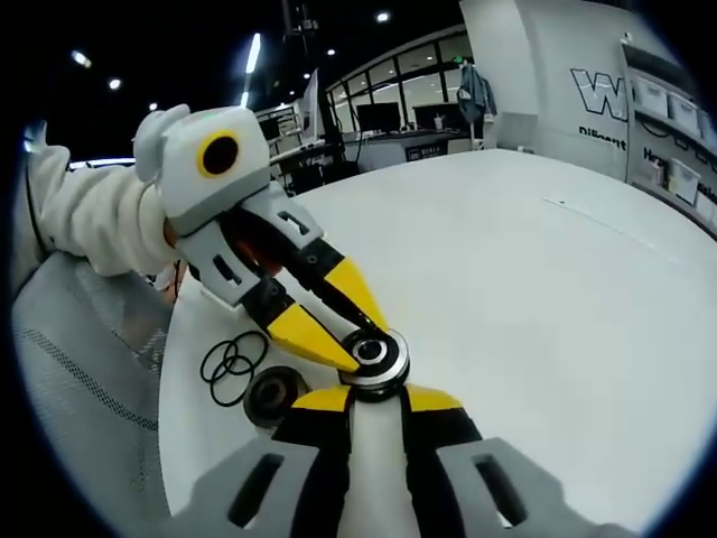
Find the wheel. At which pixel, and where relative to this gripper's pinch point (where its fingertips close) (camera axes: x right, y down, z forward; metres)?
(375, 356), offset (-0.001, -0.019, -0.007)

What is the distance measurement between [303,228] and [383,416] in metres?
0.119

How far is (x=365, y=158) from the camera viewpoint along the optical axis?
2.248 m

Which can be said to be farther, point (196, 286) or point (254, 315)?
point (196, 286)

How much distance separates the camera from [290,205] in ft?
0.482

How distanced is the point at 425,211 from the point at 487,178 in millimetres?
232

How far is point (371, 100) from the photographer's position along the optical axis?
151.62 inches

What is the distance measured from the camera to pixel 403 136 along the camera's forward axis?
6.465 ft

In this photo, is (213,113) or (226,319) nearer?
(213,113)

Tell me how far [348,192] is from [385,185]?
0.078m

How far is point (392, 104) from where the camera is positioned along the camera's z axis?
7.479 ft

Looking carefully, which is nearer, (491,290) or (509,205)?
(491,290)

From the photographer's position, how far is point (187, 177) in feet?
0.273

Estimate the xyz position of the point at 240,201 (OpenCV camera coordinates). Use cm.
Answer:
(-8.5, -4.8, 13.2)

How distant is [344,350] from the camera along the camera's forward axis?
11.2 cm

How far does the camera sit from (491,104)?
162.1 centimetres

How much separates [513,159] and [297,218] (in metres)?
0.782

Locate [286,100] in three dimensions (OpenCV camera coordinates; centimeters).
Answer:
(-187.3, -386.4, 393.6)
